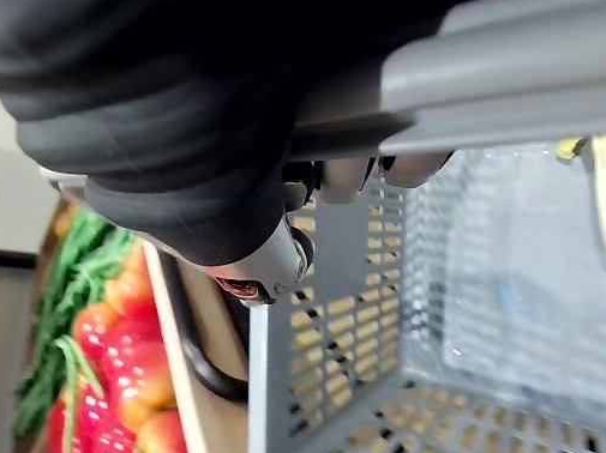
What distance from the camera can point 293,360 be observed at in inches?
9.28

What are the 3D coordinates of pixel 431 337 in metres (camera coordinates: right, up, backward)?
(0.118, -0.103, -0.339)

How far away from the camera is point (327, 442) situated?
246mm

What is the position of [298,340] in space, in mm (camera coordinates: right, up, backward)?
(-3, -77, -241)

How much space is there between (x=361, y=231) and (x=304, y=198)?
203 millimetres

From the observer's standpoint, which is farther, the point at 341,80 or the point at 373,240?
the point at 373,240

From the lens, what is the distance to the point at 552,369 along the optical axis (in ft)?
0.933

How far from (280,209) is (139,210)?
28 mm

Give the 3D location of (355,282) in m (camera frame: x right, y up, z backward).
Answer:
(0.043, -0.046, -0.299)

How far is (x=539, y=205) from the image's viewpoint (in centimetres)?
30.5

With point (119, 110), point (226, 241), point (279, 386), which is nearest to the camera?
point (119, 110)

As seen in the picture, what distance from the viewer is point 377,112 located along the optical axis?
64mm

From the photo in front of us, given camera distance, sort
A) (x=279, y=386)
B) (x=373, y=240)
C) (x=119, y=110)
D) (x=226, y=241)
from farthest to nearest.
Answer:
(x=373, y=240), (x=279, y=386), (x=226, y=241), (x=119, y=110)

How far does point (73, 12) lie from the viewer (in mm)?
40

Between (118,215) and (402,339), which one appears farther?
(402,339)

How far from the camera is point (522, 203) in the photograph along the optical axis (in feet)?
1.026

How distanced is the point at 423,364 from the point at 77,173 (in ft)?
1.134

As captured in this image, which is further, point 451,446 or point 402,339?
point 402,339

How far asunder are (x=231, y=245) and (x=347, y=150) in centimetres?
3.1

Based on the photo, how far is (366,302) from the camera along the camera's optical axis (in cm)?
31.1

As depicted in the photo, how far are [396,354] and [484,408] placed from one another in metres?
0.077

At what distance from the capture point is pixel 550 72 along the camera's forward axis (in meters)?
0.054

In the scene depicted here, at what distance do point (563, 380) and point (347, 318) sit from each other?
16.7cm
